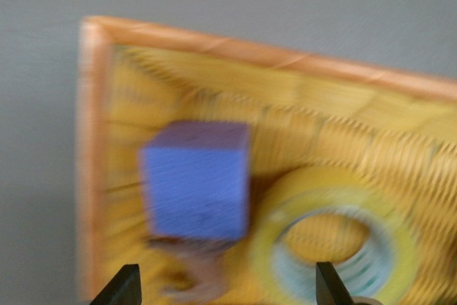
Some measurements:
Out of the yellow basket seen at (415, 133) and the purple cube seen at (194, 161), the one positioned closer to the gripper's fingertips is the purple cube.
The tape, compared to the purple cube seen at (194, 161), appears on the right side in the image.
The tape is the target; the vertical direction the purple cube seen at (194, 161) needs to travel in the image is down.
